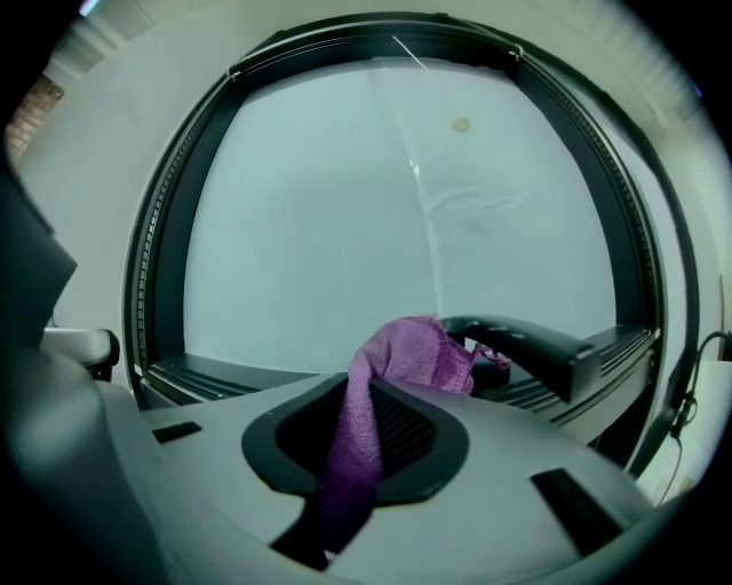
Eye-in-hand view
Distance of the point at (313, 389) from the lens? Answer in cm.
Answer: 8.5
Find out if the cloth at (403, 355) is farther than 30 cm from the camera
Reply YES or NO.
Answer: NO.
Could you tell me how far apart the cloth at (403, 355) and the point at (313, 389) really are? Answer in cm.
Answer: 5.7
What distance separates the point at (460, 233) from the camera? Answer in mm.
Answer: 184
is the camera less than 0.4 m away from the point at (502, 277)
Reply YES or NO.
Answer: YES.
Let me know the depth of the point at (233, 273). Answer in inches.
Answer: 8.3
